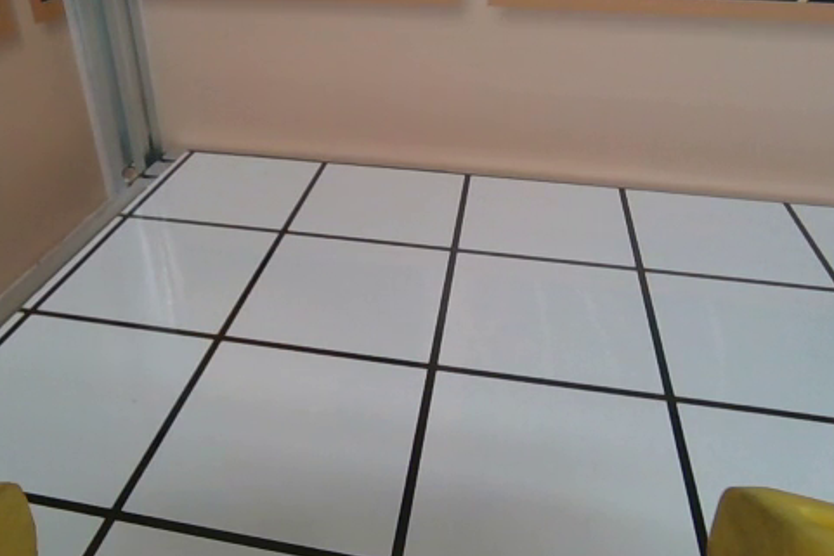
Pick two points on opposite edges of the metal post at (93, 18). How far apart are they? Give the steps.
Real span ~ 5.2 cm
Edges: (68, 24), (139, 10)
Apparent span = sqrt((139 - 68)**2 + (24 - 10)**2) = 72 px
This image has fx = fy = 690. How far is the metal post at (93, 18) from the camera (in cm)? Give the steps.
Distance from the camera = focal length * real span / apparent span = 690 * 5.2 / 72 = 49.8 cm
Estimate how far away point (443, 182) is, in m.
0.456
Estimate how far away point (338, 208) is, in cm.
42.7
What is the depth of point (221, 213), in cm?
42.3
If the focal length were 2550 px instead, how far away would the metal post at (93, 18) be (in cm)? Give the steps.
Distance from the camera = focal length * real span / apparent span = 2550 * 5.2 / 72 = 184.2 cm
